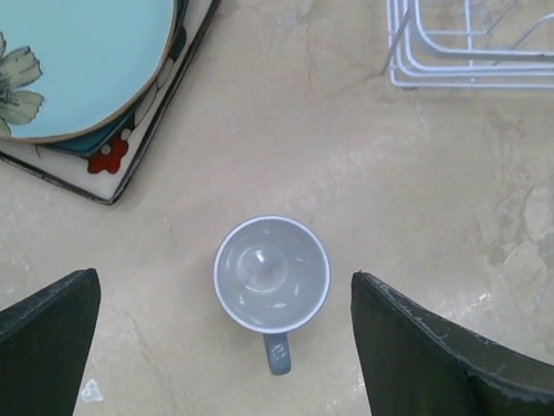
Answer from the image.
**Question:** If you stood in front of the camera looking at it, would the dish rack near (522, 12) be on your right?
**Answer:** no

**Question:** Would the horizontal pixel coordinate of the centre be larger than that of the square flower-patterned plate near (95, 176)?
**Answer:** yes

**Question:** Gust hitting the dish rack near (522, 12) on its centre-facing side: would it move left or right in the photo?
**Answer:** right

